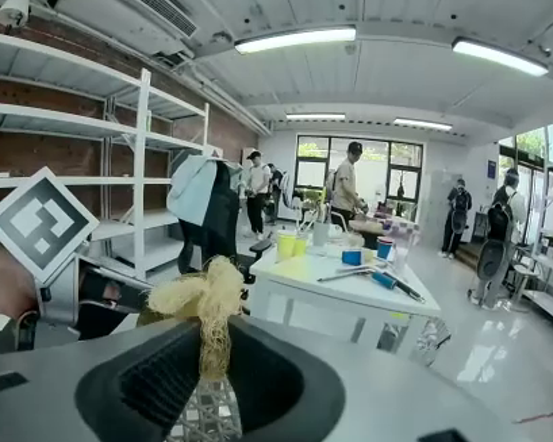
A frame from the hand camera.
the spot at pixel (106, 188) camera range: 1.6 m
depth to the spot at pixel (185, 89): 2.5 m
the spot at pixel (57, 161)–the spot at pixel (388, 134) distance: 6.2 m
